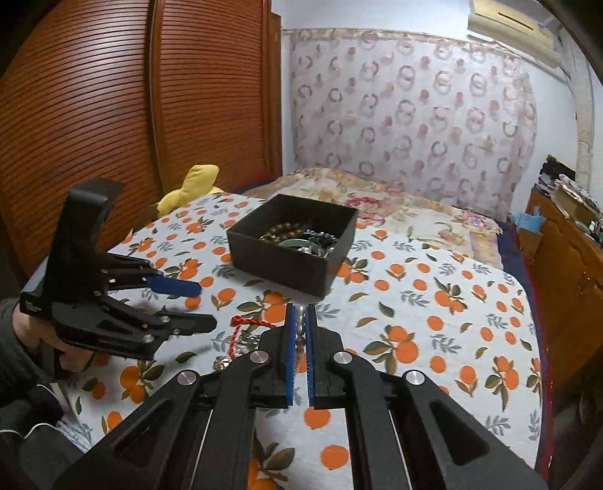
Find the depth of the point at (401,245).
33.9 cm
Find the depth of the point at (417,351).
19.2 cm
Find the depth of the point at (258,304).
24.8 cm
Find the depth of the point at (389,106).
158.4 cm
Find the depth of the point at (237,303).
24.8 cm
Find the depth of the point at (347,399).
6.5 cm
